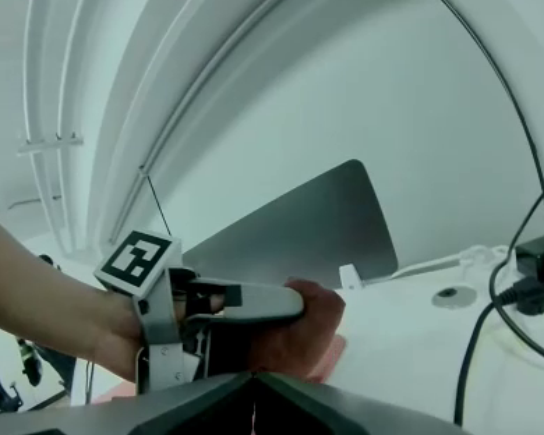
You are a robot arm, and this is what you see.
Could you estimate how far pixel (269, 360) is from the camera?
159mm
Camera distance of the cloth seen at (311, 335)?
170mm
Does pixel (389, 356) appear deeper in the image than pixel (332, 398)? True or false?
true
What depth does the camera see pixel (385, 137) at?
585mm
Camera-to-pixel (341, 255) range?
443mm
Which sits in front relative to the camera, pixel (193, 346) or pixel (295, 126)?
pixel (193, 346)
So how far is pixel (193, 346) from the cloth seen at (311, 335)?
106mm
